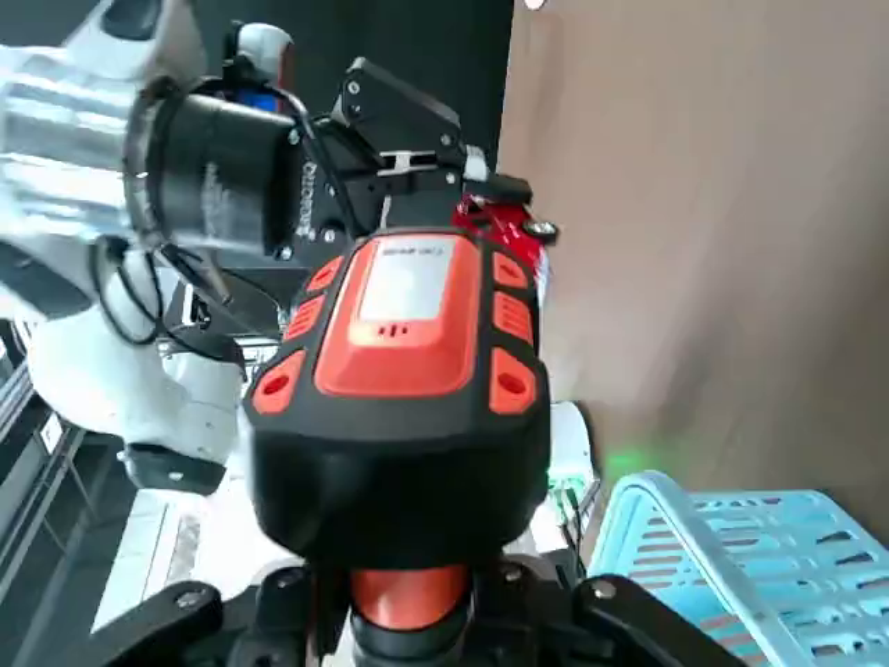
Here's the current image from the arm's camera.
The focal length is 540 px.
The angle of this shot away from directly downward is 79°.
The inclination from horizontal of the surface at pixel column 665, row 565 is 82°.
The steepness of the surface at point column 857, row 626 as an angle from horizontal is 86°.
